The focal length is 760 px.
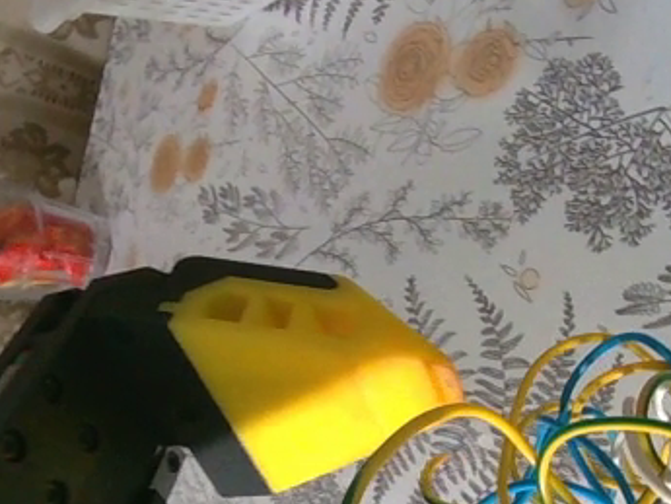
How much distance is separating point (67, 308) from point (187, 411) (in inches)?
1.46

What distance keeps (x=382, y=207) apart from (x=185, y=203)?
0.566ft

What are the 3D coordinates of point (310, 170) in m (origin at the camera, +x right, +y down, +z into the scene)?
(-0.012, -0.039, 0.372)

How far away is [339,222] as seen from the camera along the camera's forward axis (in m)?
0.347

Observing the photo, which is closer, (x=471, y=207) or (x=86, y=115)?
(x=471, y=207)

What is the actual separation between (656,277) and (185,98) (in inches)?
13.39

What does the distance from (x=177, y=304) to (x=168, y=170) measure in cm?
33.5

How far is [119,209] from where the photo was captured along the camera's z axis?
21.03 inches

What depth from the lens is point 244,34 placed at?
44.7 cm

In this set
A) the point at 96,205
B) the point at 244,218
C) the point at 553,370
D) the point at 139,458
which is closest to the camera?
the point at 139,458

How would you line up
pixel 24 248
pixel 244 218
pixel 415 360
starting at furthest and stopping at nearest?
pixel 24 248 > pixel 244 218 > pixel 415 360

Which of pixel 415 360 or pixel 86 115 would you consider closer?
pixel 415 360

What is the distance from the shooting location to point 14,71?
25.10 inches

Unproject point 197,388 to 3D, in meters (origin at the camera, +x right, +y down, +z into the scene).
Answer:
(-0.031, 0.031, 0.169)

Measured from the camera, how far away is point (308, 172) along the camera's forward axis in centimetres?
37.2

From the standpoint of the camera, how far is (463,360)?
0.276m

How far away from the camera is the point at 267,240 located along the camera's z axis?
1.268 feet

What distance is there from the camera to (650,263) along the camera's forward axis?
0.230 metres

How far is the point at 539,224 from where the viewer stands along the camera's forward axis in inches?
10.37

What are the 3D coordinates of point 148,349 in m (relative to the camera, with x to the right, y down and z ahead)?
(-0.041, 0.021, 0.166)

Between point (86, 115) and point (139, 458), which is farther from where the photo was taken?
point (86, 115)

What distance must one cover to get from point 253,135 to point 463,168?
155 millimetres

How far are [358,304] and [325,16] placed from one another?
257 millimetres
